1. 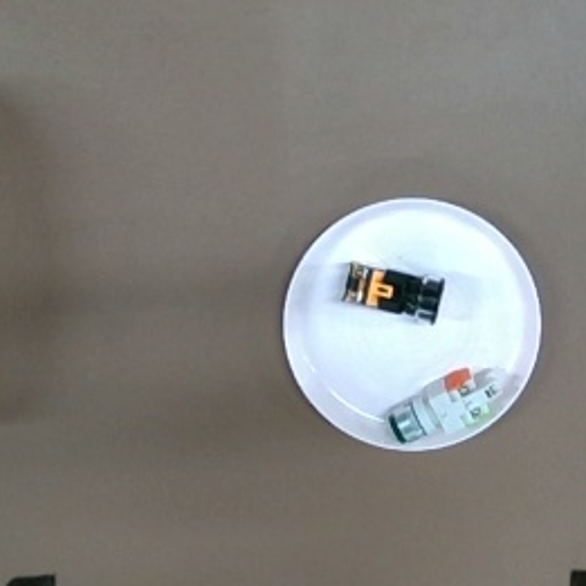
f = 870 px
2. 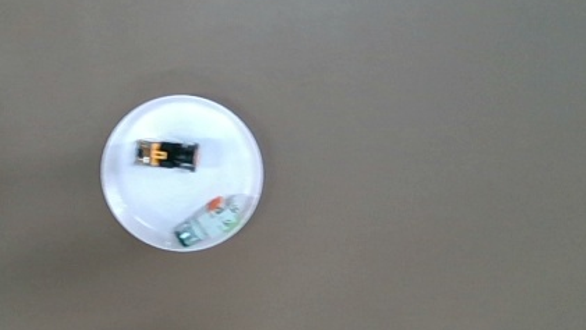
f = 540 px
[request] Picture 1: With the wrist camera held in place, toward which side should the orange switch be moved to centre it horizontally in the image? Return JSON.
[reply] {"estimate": "left"}
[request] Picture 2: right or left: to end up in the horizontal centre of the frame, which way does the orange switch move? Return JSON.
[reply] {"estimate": "right"}
